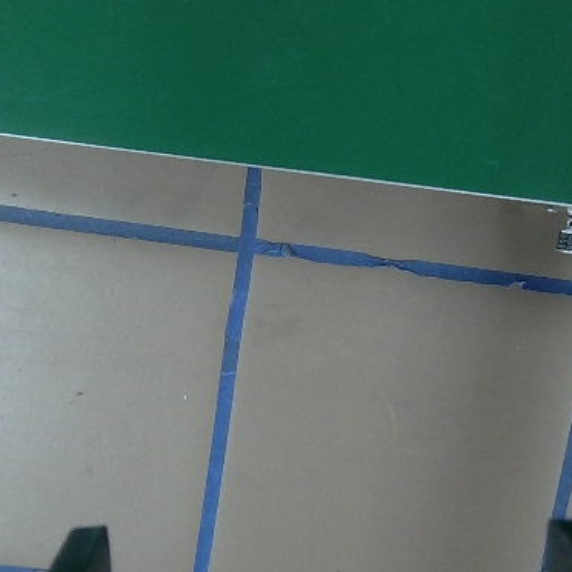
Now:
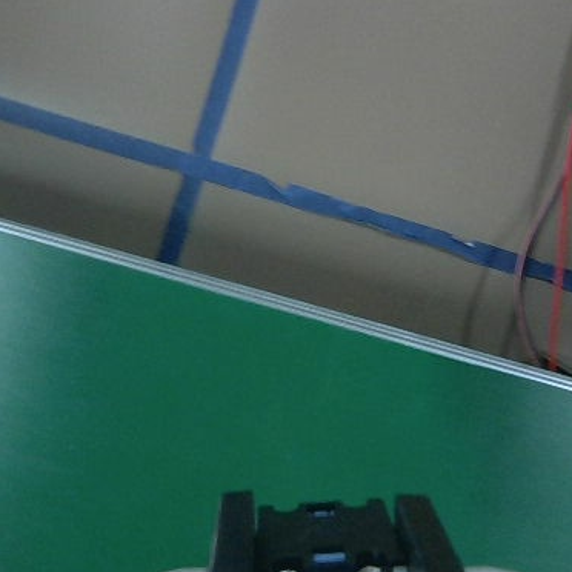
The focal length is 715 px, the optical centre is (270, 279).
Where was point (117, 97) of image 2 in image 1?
out of view
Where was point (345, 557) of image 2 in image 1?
moved
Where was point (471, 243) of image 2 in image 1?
out of view
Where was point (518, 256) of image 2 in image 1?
out of view
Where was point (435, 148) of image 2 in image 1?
out of view
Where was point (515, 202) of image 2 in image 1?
out of view
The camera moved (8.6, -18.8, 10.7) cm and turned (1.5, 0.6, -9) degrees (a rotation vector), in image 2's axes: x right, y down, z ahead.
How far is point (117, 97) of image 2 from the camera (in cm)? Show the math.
Match in image 1: out of view, so can't triangulate
Depth by eye ~ 31.9 cm
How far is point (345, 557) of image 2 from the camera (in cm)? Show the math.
Match in image 1: it moved, so can't triangulate
Depth by eye ~ 13.6 cm
